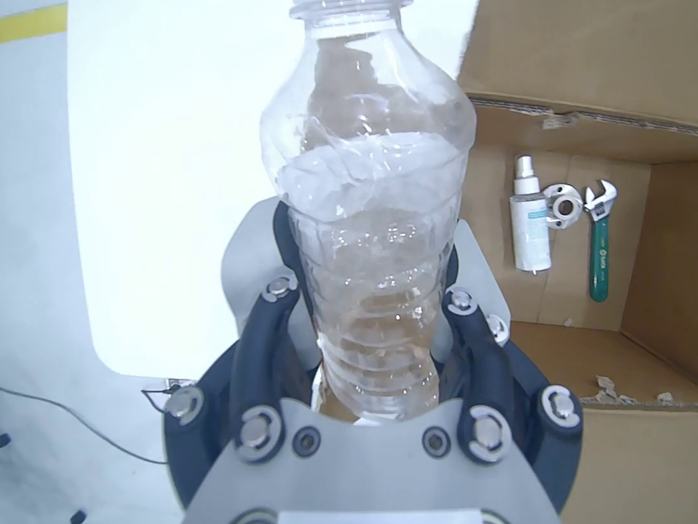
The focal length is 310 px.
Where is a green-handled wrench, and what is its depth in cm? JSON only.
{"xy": [598, 207], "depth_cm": 30.6}
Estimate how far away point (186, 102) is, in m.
0.379
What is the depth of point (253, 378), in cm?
6.9
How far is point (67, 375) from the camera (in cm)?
108.0
